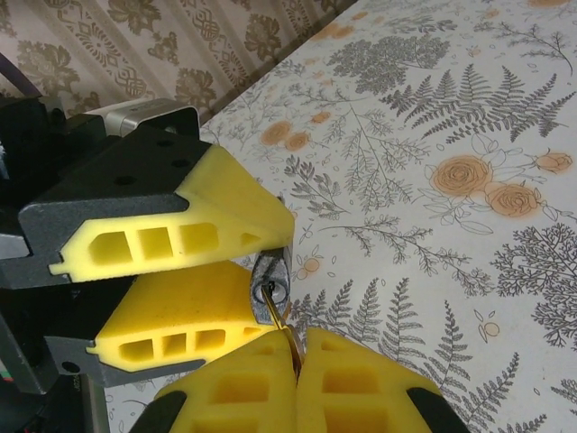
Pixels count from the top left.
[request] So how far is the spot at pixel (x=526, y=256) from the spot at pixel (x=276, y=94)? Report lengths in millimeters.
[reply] 359 millimeters
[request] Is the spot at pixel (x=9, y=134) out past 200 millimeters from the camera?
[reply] No
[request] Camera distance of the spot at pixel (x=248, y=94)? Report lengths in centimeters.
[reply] 50.5 centimeters
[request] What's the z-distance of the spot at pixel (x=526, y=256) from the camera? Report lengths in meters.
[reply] 0.205 meters
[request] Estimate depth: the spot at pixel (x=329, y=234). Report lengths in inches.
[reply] 11.1 inches
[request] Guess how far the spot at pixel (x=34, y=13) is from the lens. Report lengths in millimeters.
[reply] 424 millimeters
